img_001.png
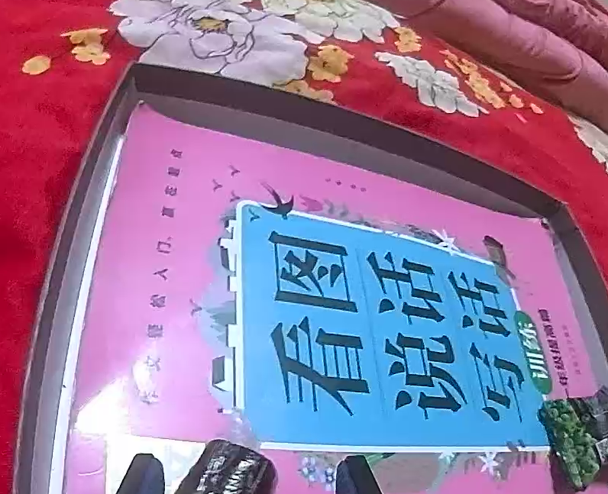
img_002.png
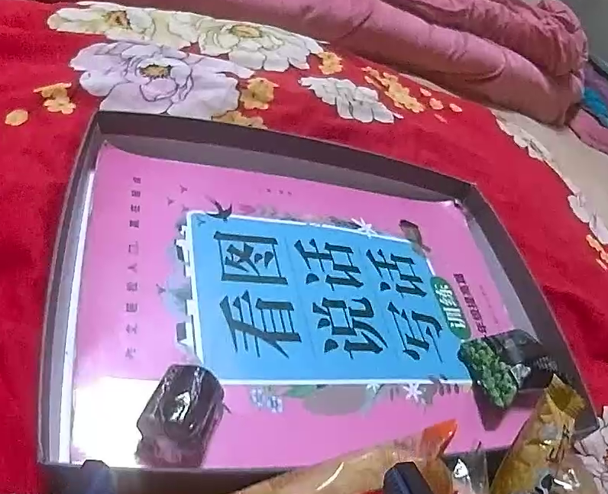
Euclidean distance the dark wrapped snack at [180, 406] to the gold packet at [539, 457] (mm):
153
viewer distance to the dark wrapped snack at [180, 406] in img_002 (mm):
159
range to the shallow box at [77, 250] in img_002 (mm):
221
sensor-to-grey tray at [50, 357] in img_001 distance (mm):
124
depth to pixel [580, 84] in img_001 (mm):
719
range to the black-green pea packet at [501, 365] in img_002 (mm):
252
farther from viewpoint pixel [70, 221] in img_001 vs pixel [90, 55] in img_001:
pixel [90, 55] in img_001
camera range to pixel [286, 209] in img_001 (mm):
228
